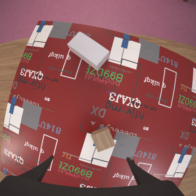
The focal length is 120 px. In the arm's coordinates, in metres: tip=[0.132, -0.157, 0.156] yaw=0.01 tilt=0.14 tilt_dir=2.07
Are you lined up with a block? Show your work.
Block: at (103, 139)
Spot straight below the gripper: (92, 145)
Gap right in the image ≈ 0.017 m
Gap up in the image ≈ 0.022 m
Image right, in the arm's axes = (cos(yaw), sin(yaw)) = (cos(0.01), sin(0.01)) = (1.000, 0.010)
Image up, in the arm's axes = (-sin(yaw), cos(yaw)) = (-0.010, 1.000)
Move = gap right × image right + gap up × image up = 0.017 × (1.000, 0.010) + 0.022 × (-0.010, 1.000) = (0.017, 0.022) m
Goal = tip + move = (0.132, -0.157) + (0.017, 0.022) = (0.149, -0.135) m
Distance to move = √(0.017² + 0.022²) = 0.028 m
Lined up (within 0.02 m)? 0.028 ≥ 0.02, so no
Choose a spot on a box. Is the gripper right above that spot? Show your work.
Box: at (88, 50)
Spot straight below the gripper: (92, 145)
Gap right in the image ≈ -0.009 m
Gap up in the image ≈ 0.162 m
Image right, in the arm's axes = (cos(yaw), sin(yaw)) = (cos(0.01), sin(0.01)) = (1.000, 0.010)
Image up, in the arm's axes = (-sin(yaw), cos(yaw)) = (-0.010, 1.000)
Move = gap right × image right + gap up × image up = -0.009 × (1.000, 0.010) + 0.162 × (-0.010, 1.000) = (-0.011, 0.162) m
Goal = tip + move = (0.132, -0.157) + (-0.011, 0.162) = (0.121, 0.005) m
Distance to move = √((-0.011)² + 0.162²) = 0.162 m
Lined up (within 0.02 m)? 0.162 ≥ 0.02, so no
